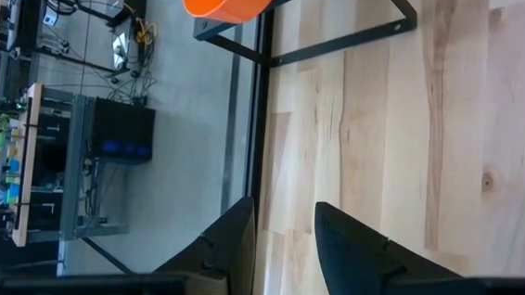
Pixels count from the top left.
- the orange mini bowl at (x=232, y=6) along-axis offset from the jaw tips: 199 mm
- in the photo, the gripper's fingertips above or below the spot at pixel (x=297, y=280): above
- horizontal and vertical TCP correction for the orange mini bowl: left by 34 mm and up by 94 mm
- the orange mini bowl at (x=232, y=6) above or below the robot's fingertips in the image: above
